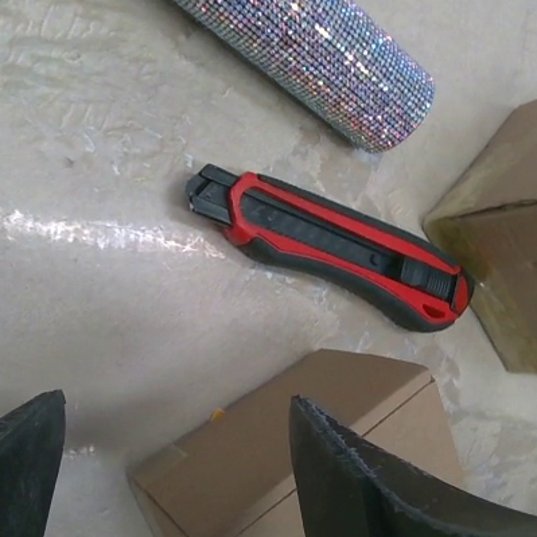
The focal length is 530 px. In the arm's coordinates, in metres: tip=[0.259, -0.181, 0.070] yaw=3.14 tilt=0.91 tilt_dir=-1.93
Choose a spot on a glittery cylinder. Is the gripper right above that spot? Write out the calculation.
Glittery cylinder: at (318, 43)
Spot straight below the gripper: (119, 385)
Offset right in the image ≈ 0.063 m
Offset up in the image ≈ 0.127 m
Image right, in the arm's axes = (cos(yaw), sin(yaw)) = (cos(3.14), sin(3.14)) = (-1.000, 0.002)
Image up, in the arm's axes = (-sin(yaw), cos(yaw)) = (-0.002, -1.000)
Move = offset right · image right + offset up · image up = 0.063 · (-1.000, 0.002) + 0.127 · (-0.002, -1.000) = (-0.063, -0.127) m
Target = tip + move = (0.259, -0.181) + (-0.063, -0.127) = (0.196, -0.308) m
Length of the move = √((-0.063)² + (-0.127)²) = 0.142 m
Lined up (within 0.02 m)? 0.142 ≥ 0.02, so no
